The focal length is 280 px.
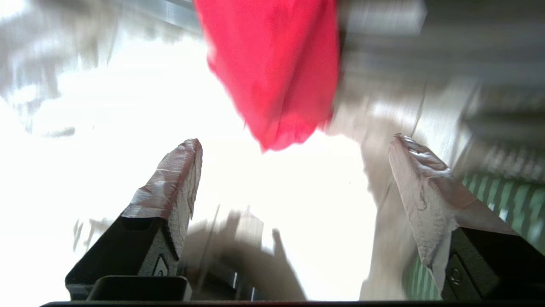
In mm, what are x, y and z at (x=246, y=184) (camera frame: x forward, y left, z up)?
(605, 62, -66)

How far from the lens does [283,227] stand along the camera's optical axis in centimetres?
60.9

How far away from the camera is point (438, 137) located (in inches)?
21.75

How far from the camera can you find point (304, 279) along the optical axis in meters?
0.608

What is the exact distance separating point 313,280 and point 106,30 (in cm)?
70.2

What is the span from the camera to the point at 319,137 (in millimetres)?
576

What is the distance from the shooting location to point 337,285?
60.6 centimetres

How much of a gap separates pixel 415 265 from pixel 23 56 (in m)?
0.939

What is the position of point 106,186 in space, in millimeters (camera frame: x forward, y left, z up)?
(619, 385, -71)

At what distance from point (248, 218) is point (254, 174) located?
10.2 cm

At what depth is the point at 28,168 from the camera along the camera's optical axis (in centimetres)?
63.7

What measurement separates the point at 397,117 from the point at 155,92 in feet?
1.678

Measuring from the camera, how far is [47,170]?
63.3cm

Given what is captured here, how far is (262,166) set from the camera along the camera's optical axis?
596mm

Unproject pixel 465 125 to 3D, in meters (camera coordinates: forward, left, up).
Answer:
(0.546, -0.382, 0.059)

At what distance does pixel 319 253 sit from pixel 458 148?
36.5 centimetres

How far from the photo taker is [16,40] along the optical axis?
23.09 inches

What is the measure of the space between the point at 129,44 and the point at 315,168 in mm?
475
